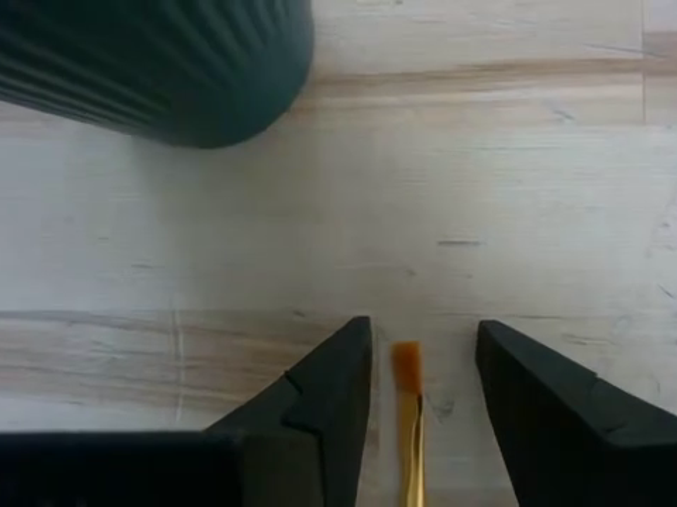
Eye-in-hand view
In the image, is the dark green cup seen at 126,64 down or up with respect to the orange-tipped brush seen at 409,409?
up

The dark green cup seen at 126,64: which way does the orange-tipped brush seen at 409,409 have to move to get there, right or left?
left

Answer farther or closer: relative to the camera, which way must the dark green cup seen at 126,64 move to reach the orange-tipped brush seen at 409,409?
farther

